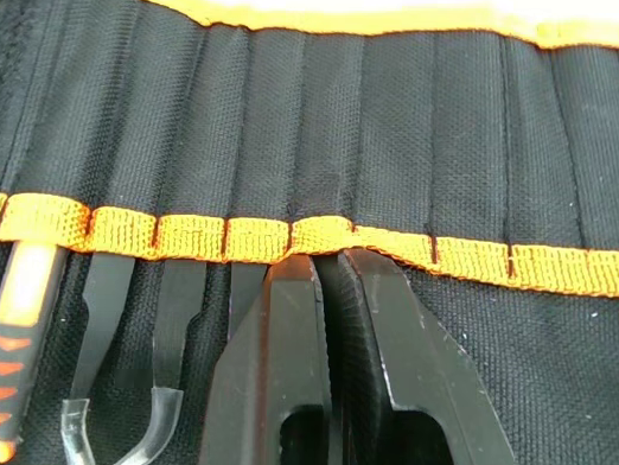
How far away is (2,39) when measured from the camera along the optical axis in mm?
97

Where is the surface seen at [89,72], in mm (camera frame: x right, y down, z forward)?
(-51, -37, 103)

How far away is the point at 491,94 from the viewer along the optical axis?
0.111 m

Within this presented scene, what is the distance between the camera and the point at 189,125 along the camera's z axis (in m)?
0.106

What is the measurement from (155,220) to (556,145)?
0.093 m

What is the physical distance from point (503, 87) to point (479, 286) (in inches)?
1.98

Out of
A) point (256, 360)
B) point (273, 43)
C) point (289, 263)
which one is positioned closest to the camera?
point (256, 360)

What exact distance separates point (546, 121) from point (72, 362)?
11.8cm

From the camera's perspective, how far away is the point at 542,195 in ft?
0.341

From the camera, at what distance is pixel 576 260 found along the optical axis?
0.326 feet

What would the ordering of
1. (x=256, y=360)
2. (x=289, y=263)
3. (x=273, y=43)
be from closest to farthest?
(x=256, y=360) < (x=289, y=263) < (x=273, y=43)

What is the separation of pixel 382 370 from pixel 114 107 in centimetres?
8.2

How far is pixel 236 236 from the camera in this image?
0.097 metres

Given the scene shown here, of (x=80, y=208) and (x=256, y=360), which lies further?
(x=80, y=208)

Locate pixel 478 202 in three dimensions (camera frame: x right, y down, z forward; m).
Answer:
(0.036, -0.007, 0.102)

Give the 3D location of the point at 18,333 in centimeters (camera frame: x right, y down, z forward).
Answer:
(-5.3, 1.8, 8.1)

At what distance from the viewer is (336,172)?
0.342 feet

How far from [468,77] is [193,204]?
73mm

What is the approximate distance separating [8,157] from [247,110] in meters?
0.053

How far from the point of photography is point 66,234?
0.089 meters

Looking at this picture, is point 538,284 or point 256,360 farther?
point 538,284

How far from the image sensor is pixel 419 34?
11.9 cm
